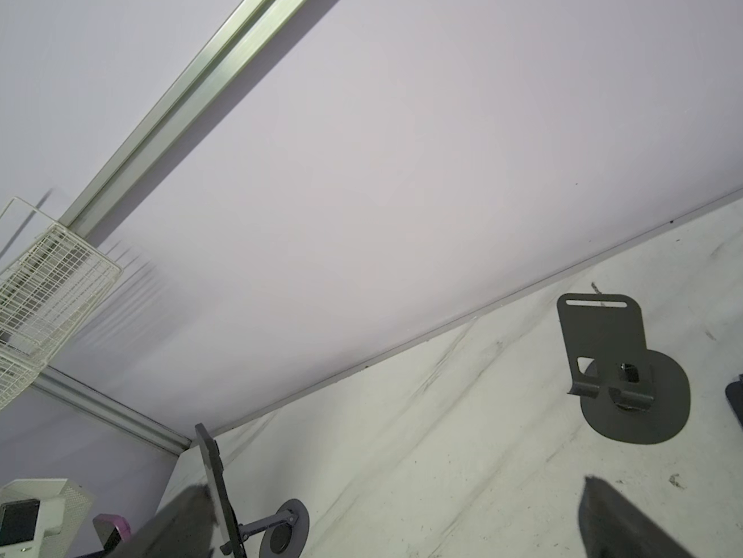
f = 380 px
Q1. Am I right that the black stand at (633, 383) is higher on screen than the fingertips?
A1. Yes.

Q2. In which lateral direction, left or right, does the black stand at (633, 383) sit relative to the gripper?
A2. Right.

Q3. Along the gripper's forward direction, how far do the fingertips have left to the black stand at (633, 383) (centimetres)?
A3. 16.1 cm.

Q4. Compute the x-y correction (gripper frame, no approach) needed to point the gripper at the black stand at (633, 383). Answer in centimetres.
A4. Right: 18.6 cm, then down: 10.7 cm.

